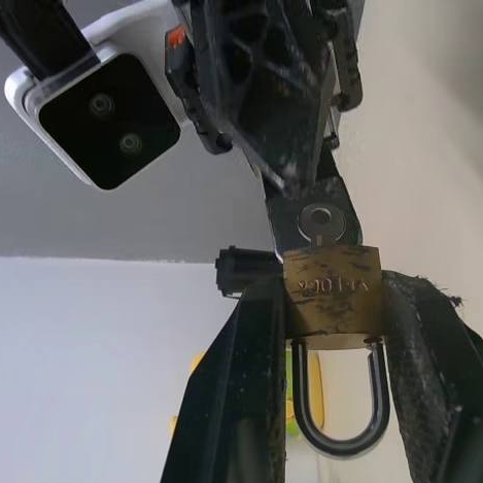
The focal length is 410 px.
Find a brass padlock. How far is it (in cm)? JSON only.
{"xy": [334, 285], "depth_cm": 9.1}
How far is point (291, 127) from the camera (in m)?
0.079
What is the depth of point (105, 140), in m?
0.162
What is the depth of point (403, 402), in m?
0.080
